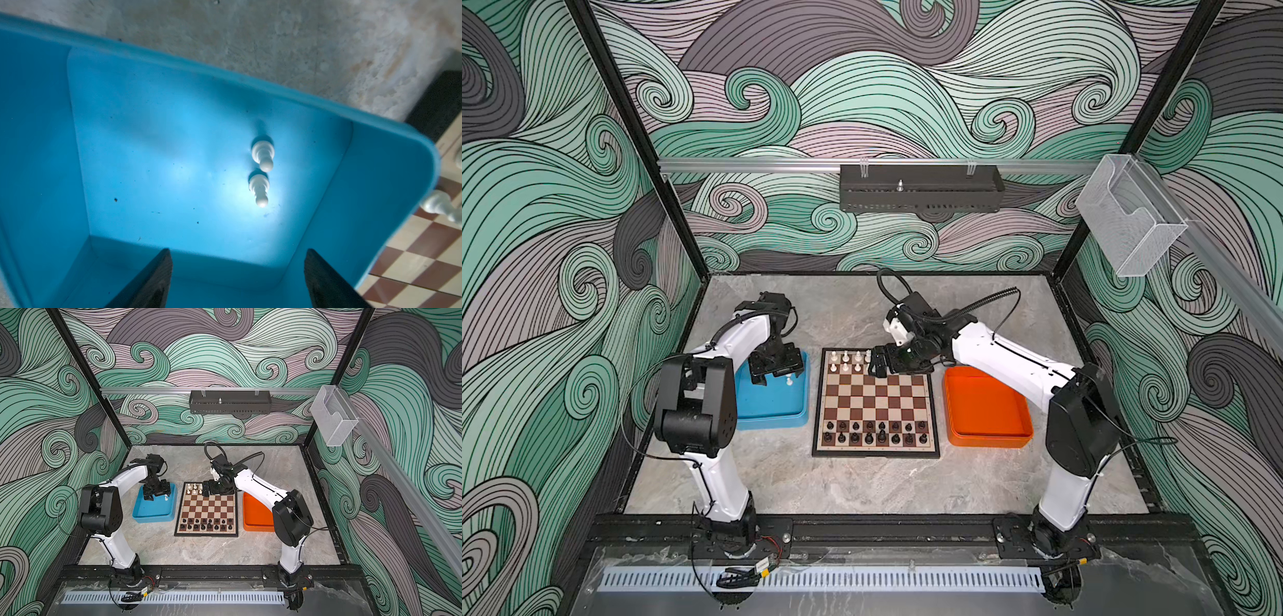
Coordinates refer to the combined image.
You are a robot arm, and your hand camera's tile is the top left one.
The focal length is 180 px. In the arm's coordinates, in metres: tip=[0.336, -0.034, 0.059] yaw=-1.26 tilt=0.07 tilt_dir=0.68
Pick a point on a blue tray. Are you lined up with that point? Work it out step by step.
Blue tray: pixel (127, 132)
Going straight down, the gripper lands at: (237, 199)
Error right in the picture ~ -0.075 m
Error up in the picture ~ 0.051 m
Picture right, in the arm's axes = (cos(yaw), sin(yaw)) = (cos(-1.26), sin(-1.26)) = (0.306, -0.952)
Picture up, in the arm's axes = (-sin(yaw), cos(yaw)) = (0.952, 0.306)
Move = error right * picture right + error up * picture up = -0.075 * (0.306, -0.952) + 0.051 * (0.952, 0.306) = (0.026, 0.087) m
New position = tip + move = (0.336, -0.034) + (0.026, 0.087) = (0.362, 0.053) m
Distance to move = sqrt(0.026**2 + 0.087**2) = 0.091 m
Lined up (within 0.02 m)? 0.091 >= 0.02, so no
